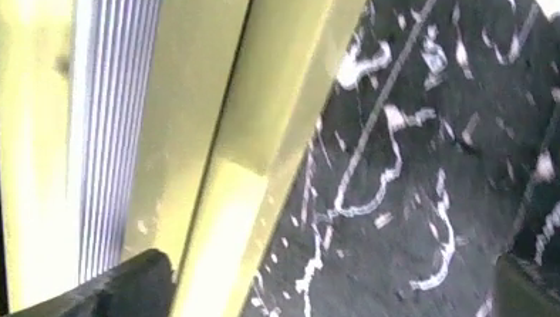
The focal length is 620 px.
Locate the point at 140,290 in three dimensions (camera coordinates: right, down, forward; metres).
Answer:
(-0.029, 0.028, 0.132)

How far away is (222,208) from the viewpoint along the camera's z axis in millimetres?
195

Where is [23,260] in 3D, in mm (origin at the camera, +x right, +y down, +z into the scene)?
(-53, 21, 134)

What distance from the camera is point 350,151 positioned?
0.554 feet

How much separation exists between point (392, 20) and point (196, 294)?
12.9 cm

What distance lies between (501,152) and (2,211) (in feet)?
0.343

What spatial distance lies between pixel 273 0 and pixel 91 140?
5.8 centimetres

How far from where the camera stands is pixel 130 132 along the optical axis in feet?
0.392

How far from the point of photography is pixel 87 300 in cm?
11.0

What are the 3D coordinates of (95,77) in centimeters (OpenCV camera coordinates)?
(-2.9, -1.3, 10.5)

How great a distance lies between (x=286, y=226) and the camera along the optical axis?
0.660 feet

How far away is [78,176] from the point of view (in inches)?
4.60

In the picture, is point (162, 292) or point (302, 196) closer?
point (162, 292)

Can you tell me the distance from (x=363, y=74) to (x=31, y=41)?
8.1cm

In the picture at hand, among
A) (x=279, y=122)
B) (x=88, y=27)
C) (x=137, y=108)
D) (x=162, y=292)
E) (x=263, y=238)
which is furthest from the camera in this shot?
(x=263, y=238)

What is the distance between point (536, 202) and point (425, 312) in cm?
5.3

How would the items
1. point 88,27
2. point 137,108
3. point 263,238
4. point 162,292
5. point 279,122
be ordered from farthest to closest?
point 263,238 > point 279,122 > point 162,292 > point 137,108 > point 88,27

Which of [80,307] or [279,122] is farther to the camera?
[279,122]

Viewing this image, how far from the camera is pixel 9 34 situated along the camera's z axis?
0.099 m

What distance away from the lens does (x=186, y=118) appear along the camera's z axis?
0.522 ft

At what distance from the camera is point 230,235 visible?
0.201 metres

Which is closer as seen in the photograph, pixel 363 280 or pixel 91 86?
pixel 91 86

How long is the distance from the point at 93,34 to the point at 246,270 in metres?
0.132
